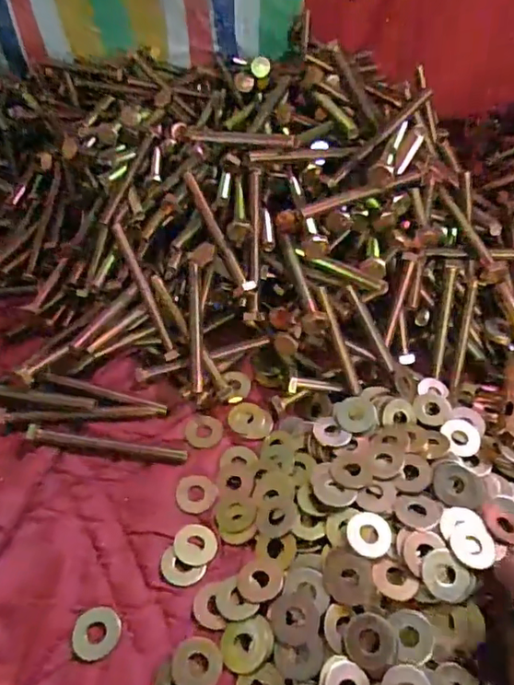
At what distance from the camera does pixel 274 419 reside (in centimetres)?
36.2

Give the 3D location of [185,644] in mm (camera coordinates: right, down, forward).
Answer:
(-36, 154, 271)

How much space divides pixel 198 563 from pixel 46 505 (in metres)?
0.10

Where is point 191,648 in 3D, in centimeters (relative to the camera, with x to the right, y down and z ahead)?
(-3.3, 15.5, 27.0)

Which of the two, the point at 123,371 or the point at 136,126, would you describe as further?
the point at 136,126

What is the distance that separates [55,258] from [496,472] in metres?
0.37

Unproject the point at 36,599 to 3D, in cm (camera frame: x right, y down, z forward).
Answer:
(-11.7, 13.6, 28.2)

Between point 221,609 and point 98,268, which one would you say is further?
point 98,268

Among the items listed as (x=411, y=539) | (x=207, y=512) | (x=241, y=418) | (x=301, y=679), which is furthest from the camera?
(x=241, y=418)

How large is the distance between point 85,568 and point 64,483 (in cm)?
5.6

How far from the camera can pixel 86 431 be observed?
1.153 feet

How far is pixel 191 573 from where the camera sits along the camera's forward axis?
29.5cm

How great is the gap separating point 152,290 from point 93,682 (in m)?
0.24

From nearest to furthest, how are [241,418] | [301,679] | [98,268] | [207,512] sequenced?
[301,679], [207,512], [241,418], [98,268]

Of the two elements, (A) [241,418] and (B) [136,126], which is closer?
(A) [241,418]

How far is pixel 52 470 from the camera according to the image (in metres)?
0.33

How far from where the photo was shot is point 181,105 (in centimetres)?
48.5

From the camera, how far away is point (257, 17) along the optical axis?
50.6 centimetres

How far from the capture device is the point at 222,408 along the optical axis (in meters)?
0.37

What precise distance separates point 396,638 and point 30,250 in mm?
404

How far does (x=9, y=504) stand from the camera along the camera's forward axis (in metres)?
0.32

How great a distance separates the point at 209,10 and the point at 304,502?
18.49 inches

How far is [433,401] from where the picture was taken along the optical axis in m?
0.36
